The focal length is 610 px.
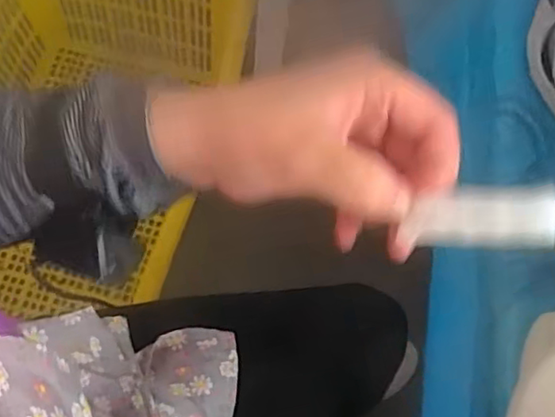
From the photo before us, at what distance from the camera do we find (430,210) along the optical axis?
252mm

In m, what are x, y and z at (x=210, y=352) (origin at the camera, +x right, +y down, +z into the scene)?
(-0.063, 0.136, 0.556)

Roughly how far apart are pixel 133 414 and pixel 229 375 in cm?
9.8

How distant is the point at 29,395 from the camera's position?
28.1 cm

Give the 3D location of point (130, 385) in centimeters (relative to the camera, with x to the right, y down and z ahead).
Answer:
(-12.7, 15.3, 50.1)

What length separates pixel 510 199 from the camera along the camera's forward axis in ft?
0.762

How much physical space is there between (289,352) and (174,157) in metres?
0.436

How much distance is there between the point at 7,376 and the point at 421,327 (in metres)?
0.452

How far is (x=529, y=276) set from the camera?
1.367 feet

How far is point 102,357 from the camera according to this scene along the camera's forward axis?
50.0 centimetres

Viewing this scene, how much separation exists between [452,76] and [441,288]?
204 millimetres

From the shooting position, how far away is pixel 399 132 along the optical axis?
0.273m

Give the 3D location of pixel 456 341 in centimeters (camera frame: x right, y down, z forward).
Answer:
(17.8, 13.6, 61.0)

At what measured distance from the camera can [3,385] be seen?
26.6 centimetres

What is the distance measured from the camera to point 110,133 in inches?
11.93

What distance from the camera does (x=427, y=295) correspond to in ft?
2.057
